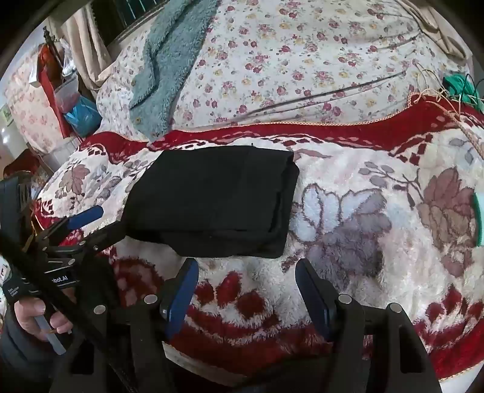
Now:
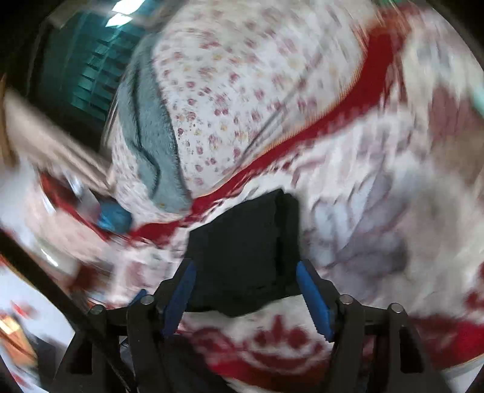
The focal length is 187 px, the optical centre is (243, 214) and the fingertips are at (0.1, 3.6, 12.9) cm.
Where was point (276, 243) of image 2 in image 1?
[276, 197]
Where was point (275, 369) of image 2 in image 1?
[212, 335]
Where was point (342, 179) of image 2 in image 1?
[341, 180]
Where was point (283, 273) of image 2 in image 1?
[272, 230]
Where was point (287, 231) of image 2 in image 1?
[285, 194]
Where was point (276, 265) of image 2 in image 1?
[272, 219]
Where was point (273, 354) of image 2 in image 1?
[215, 315]
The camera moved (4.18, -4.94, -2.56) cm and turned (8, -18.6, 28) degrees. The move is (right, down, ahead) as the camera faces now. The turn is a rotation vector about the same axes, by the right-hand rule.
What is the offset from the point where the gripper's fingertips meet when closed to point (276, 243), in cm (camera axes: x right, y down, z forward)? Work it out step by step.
Match in image 1: (276, 197)
Lens distortion: small
Corrected for the turn = (276, 197) rotated by (-8, 18.6, -28) degrees = (335, 191)
Disparity in x = 335 - 276 = 59 px
Pixels from centre = 335 - 243 = 92 px
Depth = (focal length * move right - pixels from centre * move ahead) / disparity = (187 * 4.18 - 92 * (-2.56)) / 59 = (781.66 - (-235.52)) / 59 = 1017.18 / 59 = 17.2 cm
Right of the camera = (x - centre x) * depth / focal length = (276 - 243) * 17.2 / 187 = 3.0 cm
Down from the camera = (y - centre y) * depth / focal length = (243 - 214) * 17.2 / 187 = 2.7 cm
Offset = (right, down, depth) - fingertips = (3.0, 2.7, 17.2) - (0.1, 3.6, 12.9) = (2.9, -0.9, 4.3) cm
Between the fingers? no
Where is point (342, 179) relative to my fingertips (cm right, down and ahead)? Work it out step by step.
Match in image 1: (341, 180)
Lens distortion: large, but it has little effect on this depth
Corrected for the turn = (341, 180) rotated by (-8, 18.6, -28) degrees = (399, 134)
Disparity in x = 399 - 342 = 57 px
Pixels from centre = 399 - 243 = 156 px
Depth = (focal length * move right - pixels from centre * move ahead) / disparity = (187 * 4.18 - 156 * (-2.56)) / 57 = (781.66 - (-399.36)) / 57 = 1181.02 / 57 = 20.7 cm
Right of the camera ≈ 12.3 cm
Down from the camera ≈ -4.3 cm
Offset = (right, down, depth) - fingertips = (12.3, -4.3, 20.7) - (0.1, 3.6, 12.9) = (12.2, -7.9, 7.8) cm
Between the fingers? no
